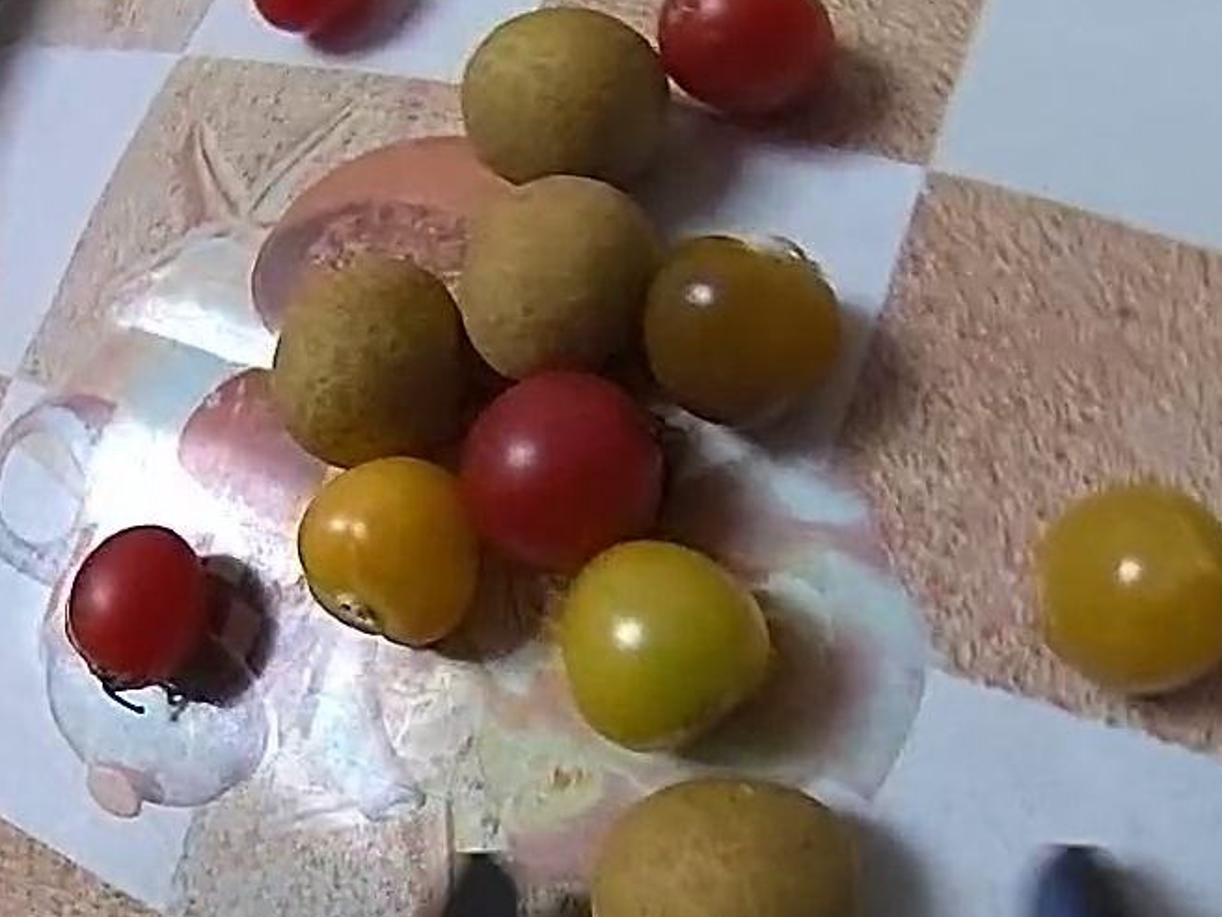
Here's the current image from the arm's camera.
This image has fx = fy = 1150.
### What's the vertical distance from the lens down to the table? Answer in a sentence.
The camera is at 131 mm.

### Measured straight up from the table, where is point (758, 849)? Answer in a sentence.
It's 20 mm up.

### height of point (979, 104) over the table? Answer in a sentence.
Its height is 0 mm.

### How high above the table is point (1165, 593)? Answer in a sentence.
It's 18 mm up.

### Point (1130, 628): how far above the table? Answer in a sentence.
It's 16 mm up.

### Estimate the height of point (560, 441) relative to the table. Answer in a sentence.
Its height is 19 mm.

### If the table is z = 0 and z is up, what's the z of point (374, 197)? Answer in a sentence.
It's 0 mm up.

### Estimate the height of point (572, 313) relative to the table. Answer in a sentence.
Its height is 18 mm.

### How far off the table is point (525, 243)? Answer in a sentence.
Its height is 21 mm.

